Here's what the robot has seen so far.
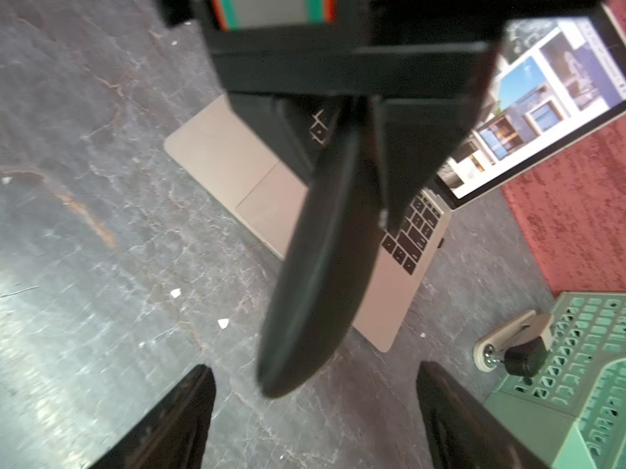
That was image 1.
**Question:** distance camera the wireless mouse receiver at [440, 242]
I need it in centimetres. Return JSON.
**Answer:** {"estimate_cm": 36.3}

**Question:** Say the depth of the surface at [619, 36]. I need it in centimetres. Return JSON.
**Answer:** {"estimate_cm": 22.9}

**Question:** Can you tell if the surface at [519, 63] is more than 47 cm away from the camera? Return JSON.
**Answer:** {"estimate": false}

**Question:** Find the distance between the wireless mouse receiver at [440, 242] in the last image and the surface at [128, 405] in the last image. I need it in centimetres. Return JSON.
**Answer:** {"estimate_cm": 37.3}

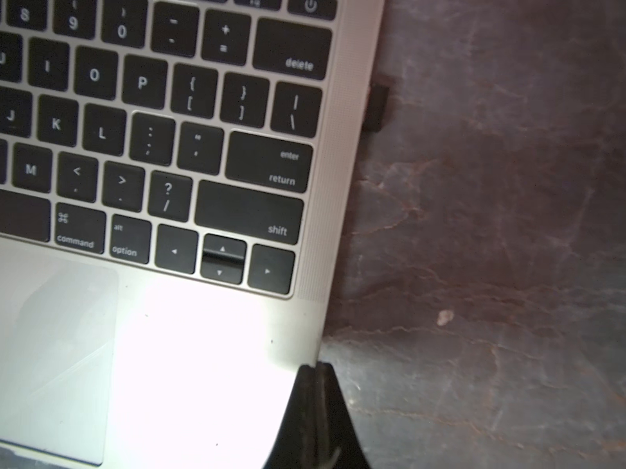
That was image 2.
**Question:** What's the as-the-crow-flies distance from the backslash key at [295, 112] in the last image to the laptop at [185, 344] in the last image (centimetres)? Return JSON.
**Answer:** {"estimate_cm": 9.3}

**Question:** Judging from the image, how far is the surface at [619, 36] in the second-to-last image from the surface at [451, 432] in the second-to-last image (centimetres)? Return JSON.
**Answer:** {"estimate_cm": 35.2}

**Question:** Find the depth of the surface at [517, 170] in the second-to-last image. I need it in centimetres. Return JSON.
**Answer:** {"estimate_cm": 31.9}

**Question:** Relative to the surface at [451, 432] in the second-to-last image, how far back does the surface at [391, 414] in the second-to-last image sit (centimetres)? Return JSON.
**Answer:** {"estimate_cm": 22.2}

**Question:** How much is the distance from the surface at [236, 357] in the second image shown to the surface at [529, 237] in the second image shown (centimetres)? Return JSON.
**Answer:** {"estimate_cm": 12.2}

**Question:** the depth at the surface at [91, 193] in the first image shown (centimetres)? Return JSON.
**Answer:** {"estimate_cm": 21.8}

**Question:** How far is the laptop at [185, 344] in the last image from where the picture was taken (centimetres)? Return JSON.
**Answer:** {"estimate_cm": 10.5}

